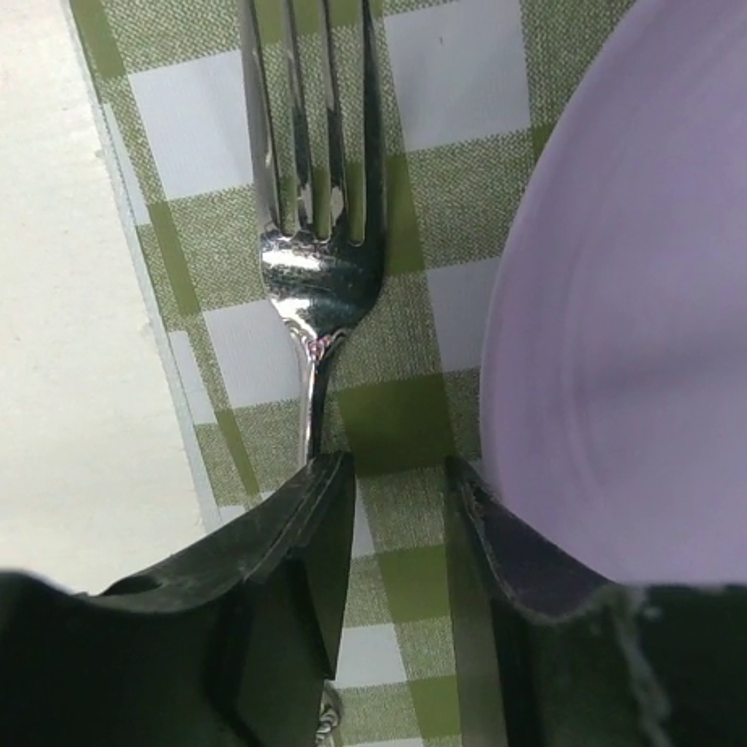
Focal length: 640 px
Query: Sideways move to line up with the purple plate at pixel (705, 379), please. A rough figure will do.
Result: Right: 7 cm.
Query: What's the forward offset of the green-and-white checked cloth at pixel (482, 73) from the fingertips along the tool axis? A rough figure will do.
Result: 4 cm.
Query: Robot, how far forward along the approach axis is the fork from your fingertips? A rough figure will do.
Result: 2 cm.
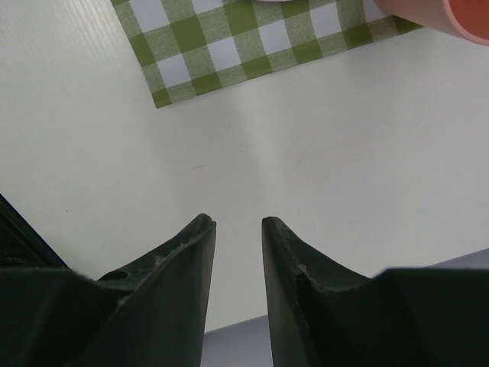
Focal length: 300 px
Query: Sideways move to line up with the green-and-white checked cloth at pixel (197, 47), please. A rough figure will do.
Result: Left: 4 cm.
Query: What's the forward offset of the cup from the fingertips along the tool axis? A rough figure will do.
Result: 9 cm.
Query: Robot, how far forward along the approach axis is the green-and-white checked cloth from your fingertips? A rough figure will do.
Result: 18 cm.
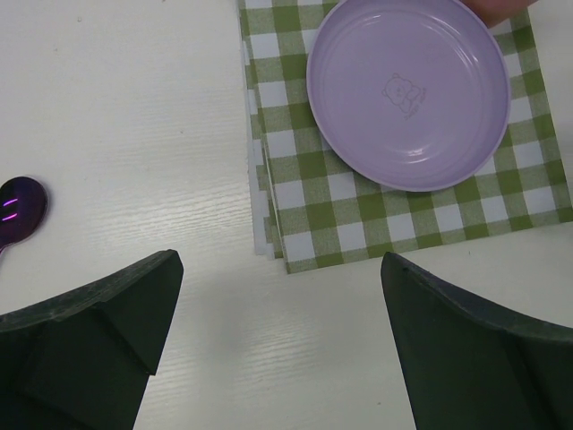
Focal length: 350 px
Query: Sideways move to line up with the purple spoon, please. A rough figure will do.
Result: Left: 21 cm.
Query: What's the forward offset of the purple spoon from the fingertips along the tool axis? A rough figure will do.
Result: 10 cm.
